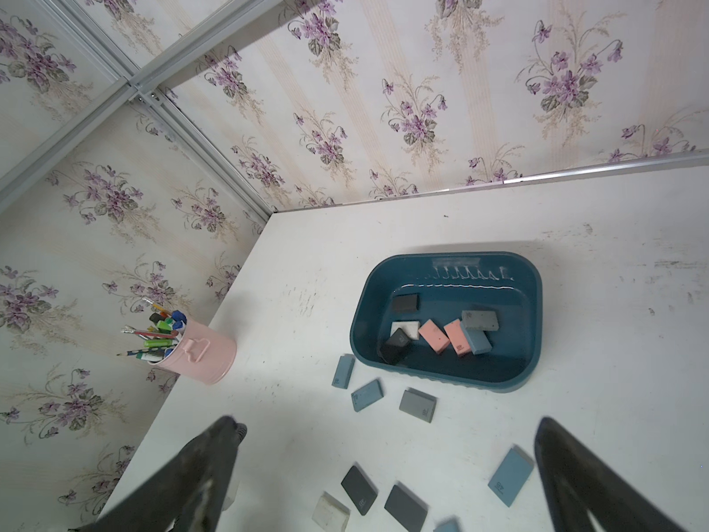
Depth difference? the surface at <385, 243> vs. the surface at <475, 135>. Depth-wise, the surface at <385, 243> exceeds the surface at <475, 135> by 3.1 inches.
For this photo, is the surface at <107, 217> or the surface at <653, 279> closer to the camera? Of the surface at <653, 279> and the surface at <107, 217>, the one nearer the lens is the surface at <653, 279>.
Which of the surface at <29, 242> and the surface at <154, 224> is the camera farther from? Between the surface at <29, 242> and the surface at <154, 224>, the one lying at greater depth is the surface at <154, 224>.
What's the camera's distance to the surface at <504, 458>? The z-distance from the camera to the surface at <504, 458> is 12.2 inches.
